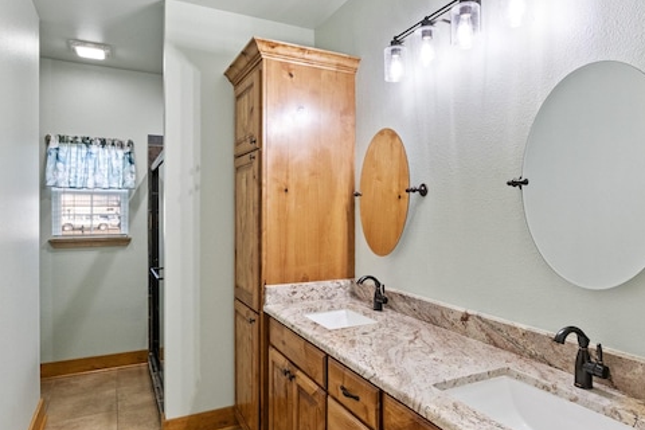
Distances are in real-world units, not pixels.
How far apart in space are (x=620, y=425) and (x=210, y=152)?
2.60 m

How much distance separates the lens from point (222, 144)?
301cm

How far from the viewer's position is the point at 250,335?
8.65ft

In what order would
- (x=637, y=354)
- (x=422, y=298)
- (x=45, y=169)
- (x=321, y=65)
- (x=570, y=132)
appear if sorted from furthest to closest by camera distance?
(x=45, y=169) → (x=321, y=65) → (x=422, y=298) → (x=570, y=132) → (x=637, y=354)

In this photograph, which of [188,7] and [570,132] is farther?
[188,7]

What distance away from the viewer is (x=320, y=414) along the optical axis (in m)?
1.73

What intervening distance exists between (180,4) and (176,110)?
26.7 inches

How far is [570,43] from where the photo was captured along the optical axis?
4.47 feet

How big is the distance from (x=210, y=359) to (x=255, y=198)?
118cm

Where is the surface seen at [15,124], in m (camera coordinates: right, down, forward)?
(-1.59, -0.47, 2.45)

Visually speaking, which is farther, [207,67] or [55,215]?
[55,215]

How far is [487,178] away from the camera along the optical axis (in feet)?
5.51

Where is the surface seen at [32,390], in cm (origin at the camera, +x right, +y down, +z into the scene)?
(-178, 108, 287)

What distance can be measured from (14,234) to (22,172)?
1.36 feet

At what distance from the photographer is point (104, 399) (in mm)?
3454

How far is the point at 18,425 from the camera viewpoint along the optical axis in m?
2.40

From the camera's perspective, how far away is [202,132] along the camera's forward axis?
2.96 m

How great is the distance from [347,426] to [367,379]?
0.26 metres

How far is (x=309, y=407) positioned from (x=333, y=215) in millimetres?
1093

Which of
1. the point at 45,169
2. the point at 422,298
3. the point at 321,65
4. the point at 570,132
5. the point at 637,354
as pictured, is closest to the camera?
the point at 637,354

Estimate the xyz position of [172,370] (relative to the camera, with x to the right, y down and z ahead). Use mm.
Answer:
(-929, 971, 2852)

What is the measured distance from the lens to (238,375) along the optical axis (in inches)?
114

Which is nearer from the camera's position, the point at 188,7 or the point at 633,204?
the point at 633,204
